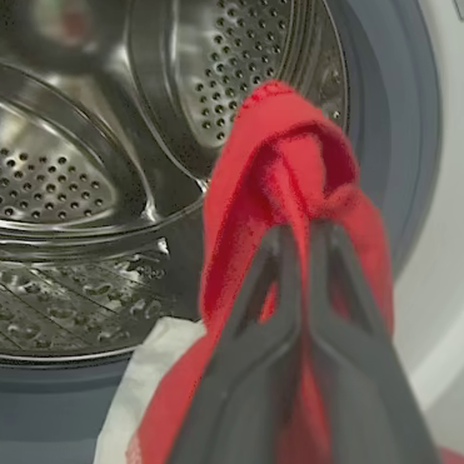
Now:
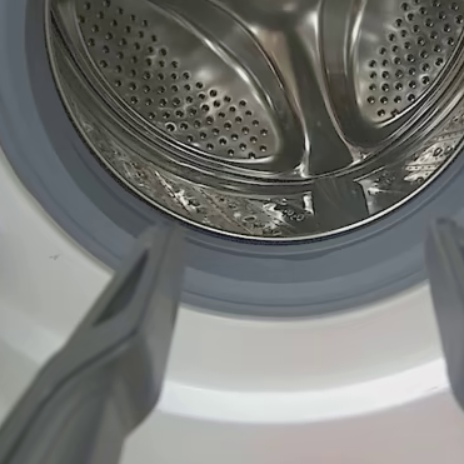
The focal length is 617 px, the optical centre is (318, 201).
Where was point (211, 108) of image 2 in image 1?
[26, 172]
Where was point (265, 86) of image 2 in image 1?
[82, 137]
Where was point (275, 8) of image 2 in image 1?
[74, 50]
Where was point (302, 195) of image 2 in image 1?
[156, 244]
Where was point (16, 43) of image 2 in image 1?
out of view
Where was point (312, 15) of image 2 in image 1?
[119, 49]
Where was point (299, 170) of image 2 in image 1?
[146, 215]
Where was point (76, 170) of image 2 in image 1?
out of view
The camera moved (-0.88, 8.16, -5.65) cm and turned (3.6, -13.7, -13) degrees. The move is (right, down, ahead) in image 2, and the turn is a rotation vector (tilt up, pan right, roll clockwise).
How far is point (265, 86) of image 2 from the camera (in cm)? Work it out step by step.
Same point in image 1: (82, 137)
Lens distortion: small
Corrected for the turn = (82, 137) rotated by (-3.6, 13.7, 13) degrees = (254, 146)
Parallax in y = 146 − 86 = 60 px
Pixels from centre = 146 − 201 = -55 px
Depth = (focal length × move down − pixels from centre × move ahead) / parallax = (617 × 8.16 − (-55) × (-5.65)) / 60 = (5034.72 − 310.75) / 60 = 4723.97 / 60 = 78.7 cm
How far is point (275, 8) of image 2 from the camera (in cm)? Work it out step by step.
Same point in image 1: (74, 50)
Lens distortion: small
Corrected for the turn = (74, 50) rotated by (-3.6, 13.7, 13) degrees = (266, 66)
Parallax in y = 66 − 8 = 58 px
Pixels from centre = 66 − 201 = -135 px
Depth = (focal length × move down − pixels from centre × move ahead) / parallax = (617 × 8.16 − (-135) × (-5.65)) / 58 = (5034.72 − 762.75) / 58 = 4271.97 / 58 = 73.7 cm
